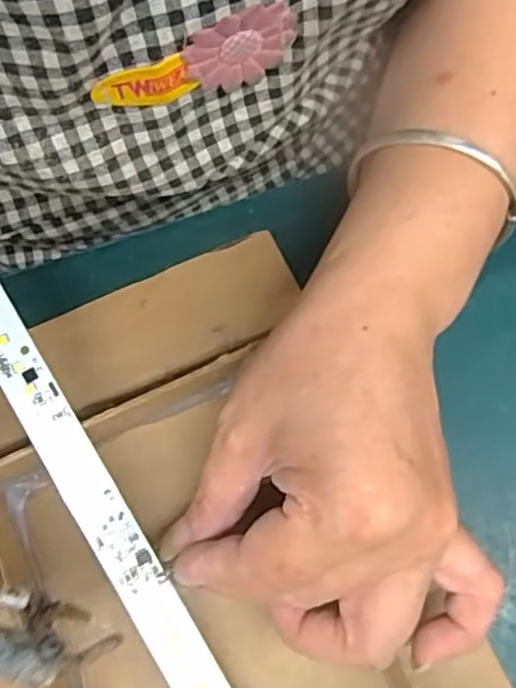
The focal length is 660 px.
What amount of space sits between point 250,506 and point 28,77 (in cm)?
16.1

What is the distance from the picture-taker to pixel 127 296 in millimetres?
284

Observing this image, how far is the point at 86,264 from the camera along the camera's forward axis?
0.952 ft

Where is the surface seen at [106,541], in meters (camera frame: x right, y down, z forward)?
(-0.055, 0.068, 0.235)

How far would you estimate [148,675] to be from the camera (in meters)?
0.252

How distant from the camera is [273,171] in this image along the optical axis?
13.13 inches

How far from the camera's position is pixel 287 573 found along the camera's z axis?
196 millimetres

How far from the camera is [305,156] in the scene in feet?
1.114

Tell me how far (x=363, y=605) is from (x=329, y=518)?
0.049 metres

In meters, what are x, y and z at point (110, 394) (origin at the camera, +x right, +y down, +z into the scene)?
(-0.063, 0.020, 0.275)

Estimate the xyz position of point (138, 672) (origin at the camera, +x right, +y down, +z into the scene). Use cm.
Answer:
(-4.6, 12.0, 25.2)

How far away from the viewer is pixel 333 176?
0.973 ft

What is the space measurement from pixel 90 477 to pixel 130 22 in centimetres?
15.4

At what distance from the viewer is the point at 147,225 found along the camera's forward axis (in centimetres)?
32.4

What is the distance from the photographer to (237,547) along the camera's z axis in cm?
20.9

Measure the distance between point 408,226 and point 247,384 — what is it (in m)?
0.076
